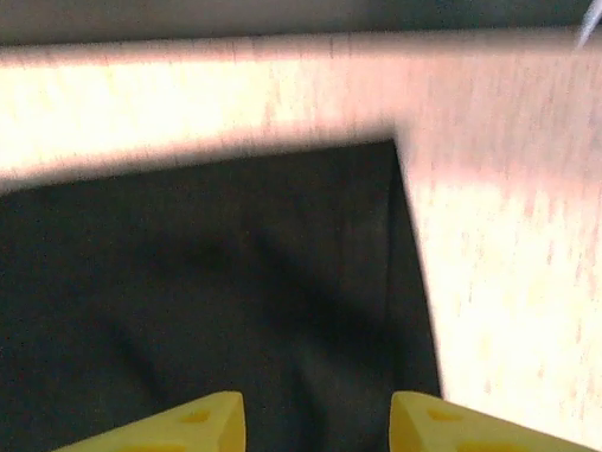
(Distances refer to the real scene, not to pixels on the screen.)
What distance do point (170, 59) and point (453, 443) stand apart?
0.225 metres

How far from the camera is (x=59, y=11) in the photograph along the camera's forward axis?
8.60 inches

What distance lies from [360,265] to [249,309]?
5.2 centimetres

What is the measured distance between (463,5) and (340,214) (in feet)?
0.319

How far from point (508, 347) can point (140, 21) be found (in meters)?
0.215

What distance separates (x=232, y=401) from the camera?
83 mm

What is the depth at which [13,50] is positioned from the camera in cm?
25.4

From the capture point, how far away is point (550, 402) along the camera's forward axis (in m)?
0.169

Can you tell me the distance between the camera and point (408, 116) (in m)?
0.206

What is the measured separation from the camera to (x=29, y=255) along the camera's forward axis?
230 millimetres

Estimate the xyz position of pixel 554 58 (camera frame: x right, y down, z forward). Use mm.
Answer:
(109, -72, 198)

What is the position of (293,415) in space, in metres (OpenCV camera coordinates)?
(-0.003, 0.078, 0.187)

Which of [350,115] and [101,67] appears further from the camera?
[101,67]

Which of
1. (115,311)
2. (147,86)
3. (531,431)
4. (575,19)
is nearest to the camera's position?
(531,431)

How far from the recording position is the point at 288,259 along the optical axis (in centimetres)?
20.2

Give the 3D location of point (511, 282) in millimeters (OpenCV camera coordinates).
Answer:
(84, 23, 181)

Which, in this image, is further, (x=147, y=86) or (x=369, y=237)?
(x=147, y=86)

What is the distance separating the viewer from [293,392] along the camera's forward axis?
7.46 inches

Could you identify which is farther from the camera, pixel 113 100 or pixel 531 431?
pixel 113 100

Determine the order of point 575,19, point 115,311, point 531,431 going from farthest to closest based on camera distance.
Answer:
point 115,311 > point 575,19 > point 531,431

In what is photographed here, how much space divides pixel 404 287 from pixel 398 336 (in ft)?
0.065

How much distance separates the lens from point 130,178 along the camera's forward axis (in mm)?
228

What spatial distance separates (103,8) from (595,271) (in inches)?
9.33
